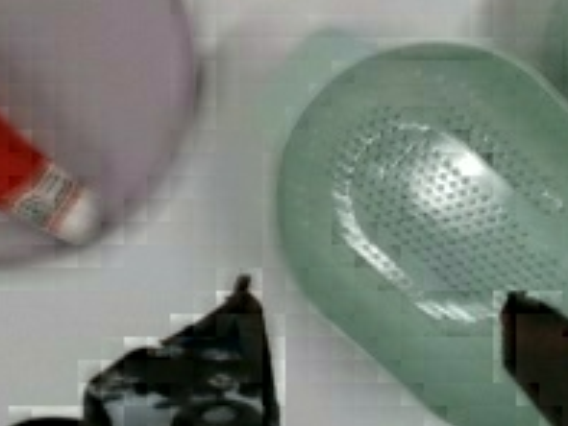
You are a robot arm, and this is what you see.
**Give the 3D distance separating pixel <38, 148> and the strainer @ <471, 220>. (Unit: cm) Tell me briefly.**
The vector from pixel <38, 148> to the strainer @ <471, 220> has a length of 27.4 centimetres.

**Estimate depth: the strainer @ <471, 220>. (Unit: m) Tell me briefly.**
The depth of the strainer @ <471, 220> is 0.559 metres.

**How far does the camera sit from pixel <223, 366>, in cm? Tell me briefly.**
Pixel <223, 366> lies at roughly 12.8 centimetres from the camera.

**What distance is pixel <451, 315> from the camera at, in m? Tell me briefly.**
In camera coordinates, pixel <451, 315> has a depth of 0.557 metres.

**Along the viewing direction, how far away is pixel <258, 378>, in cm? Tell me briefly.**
From where the picture was taken, pixel <258, 378> is about 12.5 centimetres away.

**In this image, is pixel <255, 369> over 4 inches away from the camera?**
yes

